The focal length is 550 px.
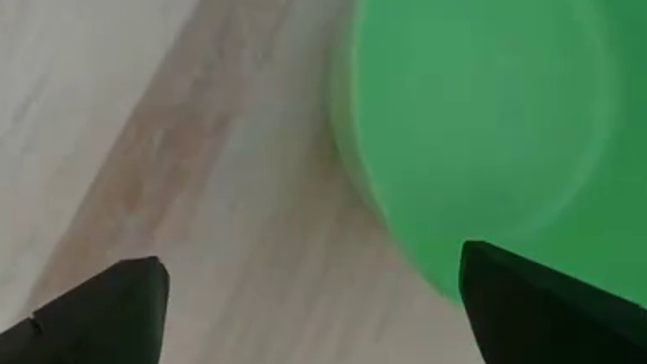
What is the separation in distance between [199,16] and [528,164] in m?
0.106

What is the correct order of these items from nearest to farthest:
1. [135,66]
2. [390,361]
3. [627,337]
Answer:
[627,337] < [135,66] < [390,361]

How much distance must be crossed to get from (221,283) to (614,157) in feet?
0.396

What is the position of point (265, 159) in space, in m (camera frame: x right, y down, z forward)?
(-0.016, -0.006, 0.149)

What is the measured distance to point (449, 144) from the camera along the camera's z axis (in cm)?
16.2

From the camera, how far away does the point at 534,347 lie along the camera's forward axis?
0.281 ft

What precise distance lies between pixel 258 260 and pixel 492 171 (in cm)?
7.4

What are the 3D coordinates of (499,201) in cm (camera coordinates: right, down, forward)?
(5.1, 0.6, 16.8)

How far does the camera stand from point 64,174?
0.426ft

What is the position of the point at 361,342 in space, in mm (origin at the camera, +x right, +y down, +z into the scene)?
(11, 47, 165)

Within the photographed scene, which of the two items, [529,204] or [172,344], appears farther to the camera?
[529,204]

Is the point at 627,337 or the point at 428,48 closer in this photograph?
the point at 627,337

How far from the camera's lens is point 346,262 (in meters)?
0.161

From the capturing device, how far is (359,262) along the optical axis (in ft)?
0.532

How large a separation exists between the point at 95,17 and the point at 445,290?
0.104 meters

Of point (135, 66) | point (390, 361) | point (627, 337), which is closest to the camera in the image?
point (627, 337)

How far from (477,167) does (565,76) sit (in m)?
0.041

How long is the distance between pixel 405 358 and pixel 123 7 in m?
0.129

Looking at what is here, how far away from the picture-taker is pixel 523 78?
17.0cm

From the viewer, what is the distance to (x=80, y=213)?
132mm

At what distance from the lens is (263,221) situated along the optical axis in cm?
15.0

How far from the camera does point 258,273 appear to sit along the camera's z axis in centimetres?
15.1

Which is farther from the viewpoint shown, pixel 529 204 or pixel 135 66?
pixel 529 204
